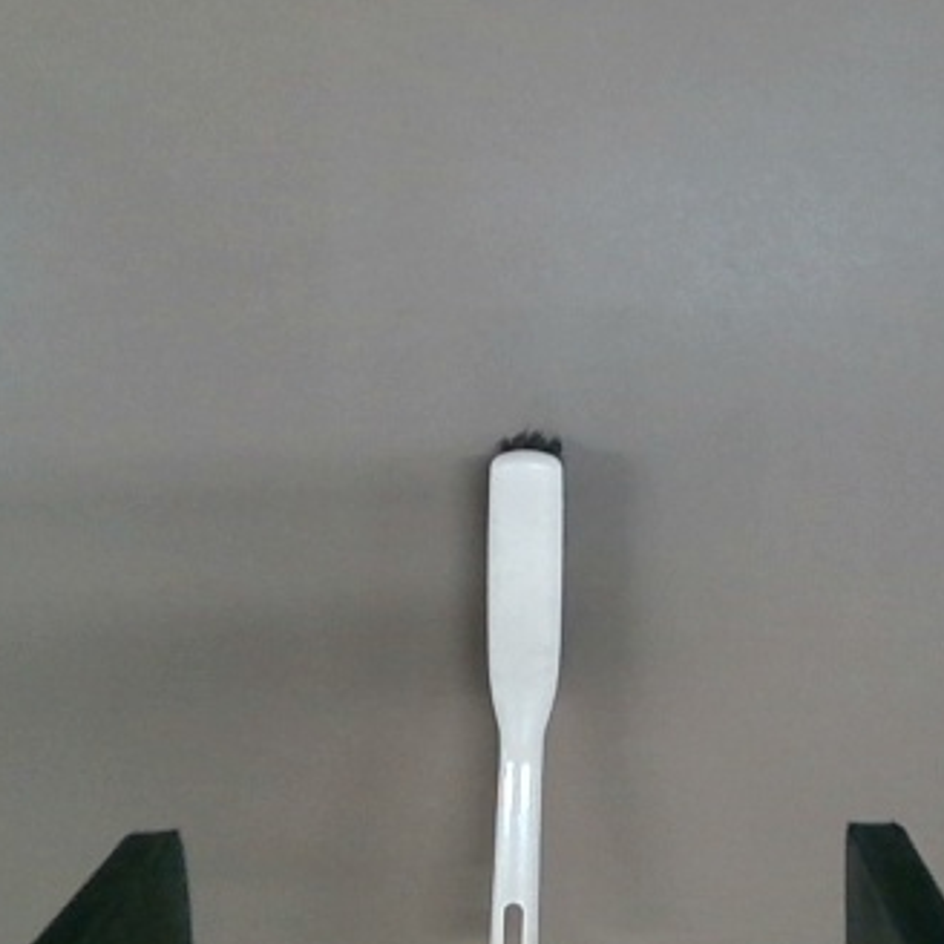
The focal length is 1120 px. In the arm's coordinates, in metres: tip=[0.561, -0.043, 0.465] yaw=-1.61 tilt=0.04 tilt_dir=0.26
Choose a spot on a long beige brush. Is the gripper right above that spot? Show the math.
Long beige brush: pixel (519, 582)
Where the gripper would land: (574, 480)
Error right in the picture: about -0.028 m
Error up in the picture: about -0.049 m
Picture right, in the arm's axes = (cos(yaw), sin(yaw)) = (cos(-1.61), sin(-1.61)) = (-0.039, -0.999)
Picture up, in the arm's axes = (-sin(yaw), cos(yaw)) = (0.999, -0.039)
Move = error right * picture right + error up * picture up = -0.028 * (-0.039, -0.999) + (-0.049) * (0.999, -0.039) = (-0.048, 0.030) m
New position = tip + move = (0.561, -0.043) + (-0.048, 0.030) = (0.513, -0.013) m
Length of the move = sqrt((-0.048)^2 + 0.030^2) = 0.057 m
Lined up (within 0.02 m)? 0.057 >= 0.02, so no
